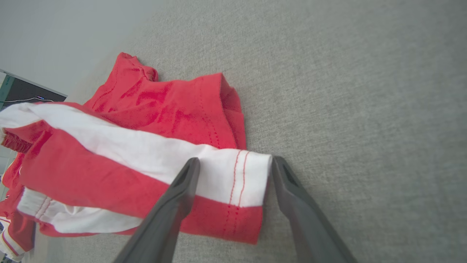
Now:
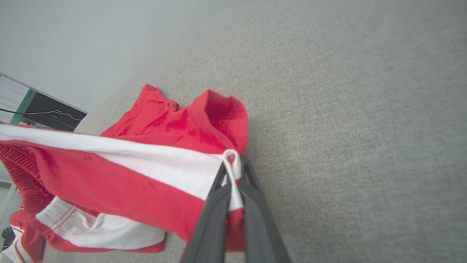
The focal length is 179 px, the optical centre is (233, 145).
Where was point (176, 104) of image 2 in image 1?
[153, 71]
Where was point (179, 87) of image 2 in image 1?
[158, 52]
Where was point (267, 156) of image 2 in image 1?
[257, 119]
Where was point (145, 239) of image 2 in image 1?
[128, 221]
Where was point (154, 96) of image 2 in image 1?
[130, 64]
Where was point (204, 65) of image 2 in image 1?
[184, 25]
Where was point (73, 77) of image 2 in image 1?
[49, 57]
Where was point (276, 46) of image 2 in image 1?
out of view
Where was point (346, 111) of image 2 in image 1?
[350, 58]
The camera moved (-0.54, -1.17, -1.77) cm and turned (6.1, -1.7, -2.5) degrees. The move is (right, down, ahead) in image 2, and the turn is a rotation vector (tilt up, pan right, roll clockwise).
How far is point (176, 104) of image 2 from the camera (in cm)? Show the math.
Match in image 1: (153, 71)
Lens distortion: small
Without the rotation = (153, 71) rotated by (-6.1, 1.7, 2.5) degrees = (165, 90)
Disparity in y = 90 − 104 = -14 px
Pixels from centre = 90 − 145 = -55 px
Depth = (focal length × move down − pixels from centre × move ahead) ÷ disparity = (179 × (-1.17) − (-55) × (-1.77)) ÷ (-14) = (-209.43 − 97.35) ÷ (-14) = -306.78 ÷ (-14) = 21.9 cm
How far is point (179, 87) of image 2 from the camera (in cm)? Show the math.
Match in image 1: (158, 52)
Lens distortion: small
Without the rotation = (158, 52) rotated by (-6.1, 1.7, 2.5) degrees = (171, 73)
Disparity in y = 73 − 87 = -14 px
Pixels from centre = 73 − 145 = -72 px
Depth = (focal length × move down − pixels from centre × move ahead) ÷ disparity = (179 × (-1.17) − (-72) × (-1.77)) ÷ (-14) = (-209.43 − 127.44) ÷ (-14) = -336.87 ÷ (-14) = 24.1 cm
